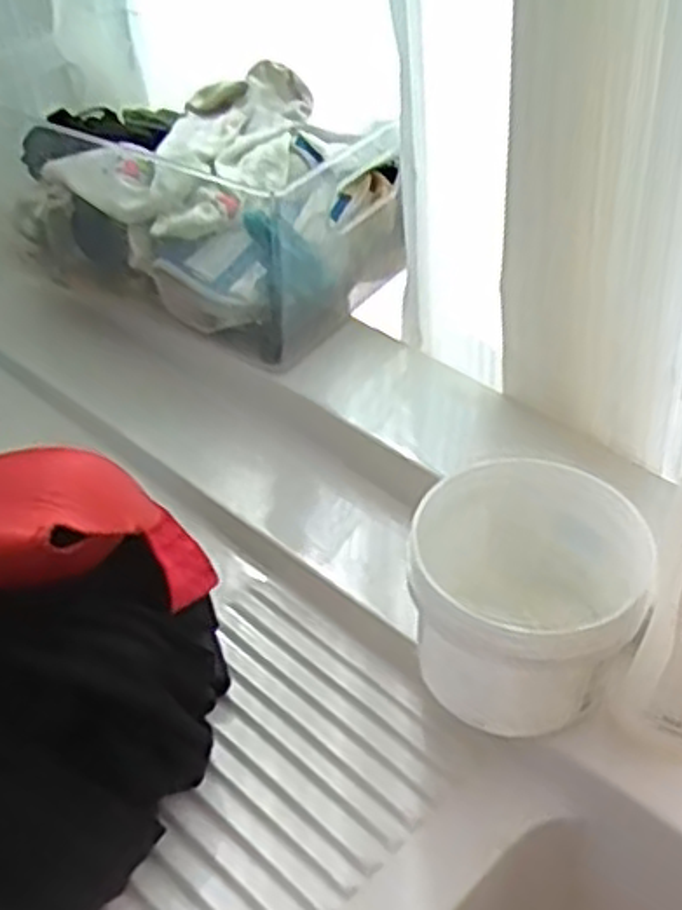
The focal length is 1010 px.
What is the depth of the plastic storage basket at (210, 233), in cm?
76.7
